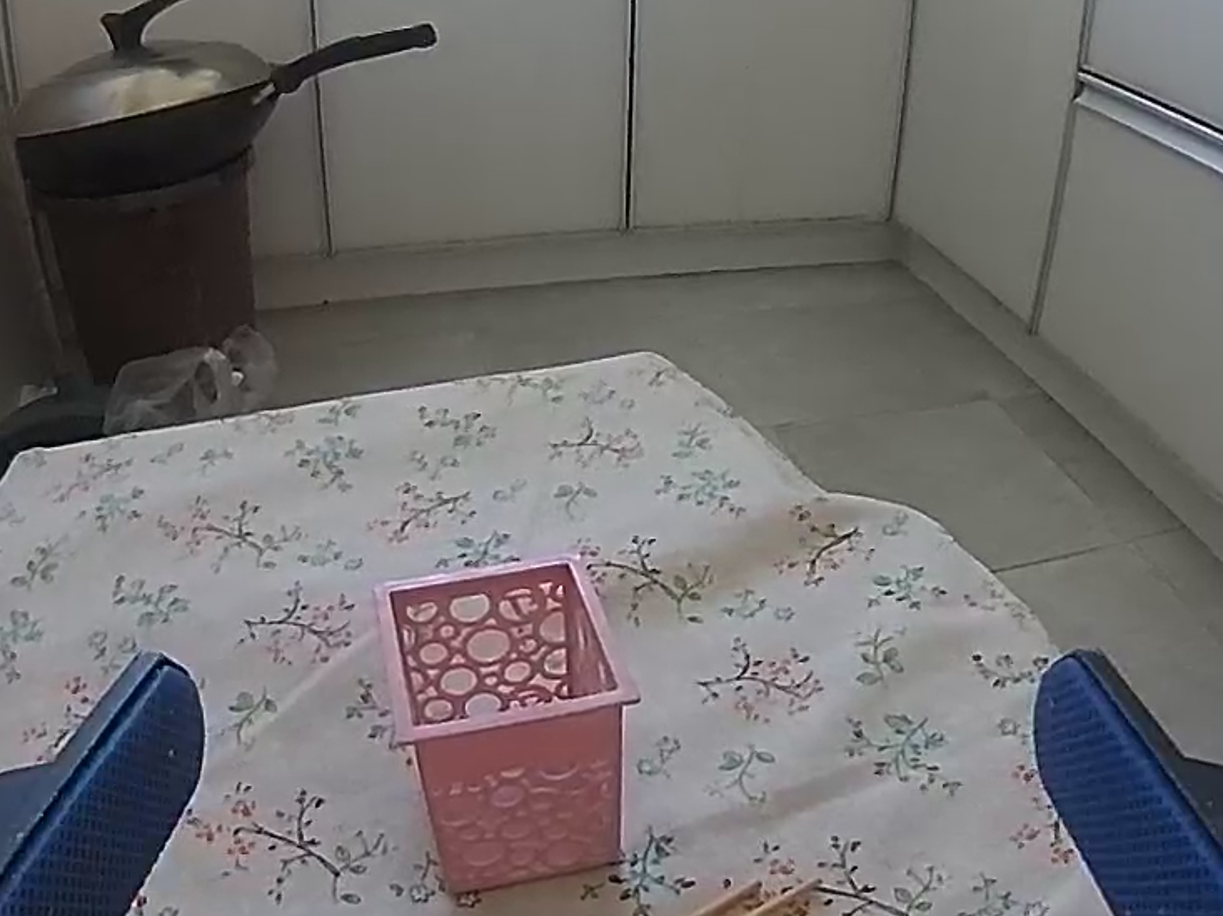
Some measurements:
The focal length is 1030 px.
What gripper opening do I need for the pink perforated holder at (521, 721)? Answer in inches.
2.8

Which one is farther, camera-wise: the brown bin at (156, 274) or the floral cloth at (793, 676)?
brown bin

